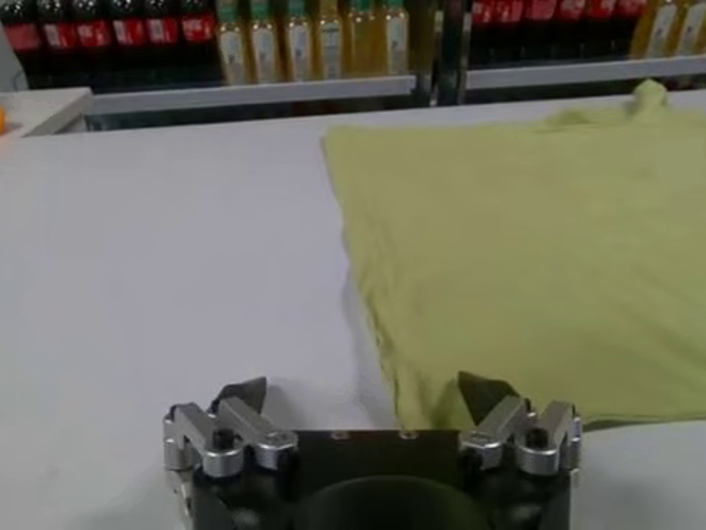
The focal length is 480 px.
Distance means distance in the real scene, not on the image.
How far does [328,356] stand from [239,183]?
24.3cm

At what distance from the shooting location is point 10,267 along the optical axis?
0.329 m

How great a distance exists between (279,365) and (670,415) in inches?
7.28

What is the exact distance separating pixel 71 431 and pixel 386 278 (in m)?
0.188

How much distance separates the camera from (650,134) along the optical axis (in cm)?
51.8

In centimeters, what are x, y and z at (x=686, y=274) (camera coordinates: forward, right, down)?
(30.7, 21.2, 0.6)

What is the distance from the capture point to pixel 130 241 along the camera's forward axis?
1.165 feet

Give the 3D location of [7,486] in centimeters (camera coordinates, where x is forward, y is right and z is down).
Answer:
(19.0, -14.5, 9.3)

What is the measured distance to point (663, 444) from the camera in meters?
0.205

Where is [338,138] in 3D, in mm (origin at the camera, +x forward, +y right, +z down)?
(516, -16, -136)

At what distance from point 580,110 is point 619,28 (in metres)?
0.728

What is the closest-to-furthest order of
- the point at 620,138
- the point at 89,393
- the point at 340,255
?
the point at 89,393, the point at 340,255, the point at 620,138

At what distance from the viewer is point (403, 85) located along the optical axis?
1077 mm

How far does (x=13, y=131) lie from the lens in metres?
0.605

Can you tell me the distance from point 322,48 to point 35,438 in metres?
1.000

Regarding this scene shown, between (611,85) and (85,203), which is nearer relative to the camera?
(85,203)

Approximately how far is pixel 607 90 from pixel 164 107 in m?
1.166

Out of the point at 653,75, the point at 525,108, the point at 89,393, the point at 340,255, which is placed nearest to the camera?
the point at 89,393

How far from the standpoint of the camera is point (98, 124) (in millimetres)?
1254

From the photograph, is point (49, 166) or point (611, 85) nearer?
point (49, 166)

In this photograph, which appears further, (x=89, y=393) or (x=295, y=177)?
(x=295, y=177)

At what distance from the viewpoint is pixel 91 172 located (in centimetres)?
46.9

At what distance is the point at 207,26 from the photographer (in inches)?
38.85
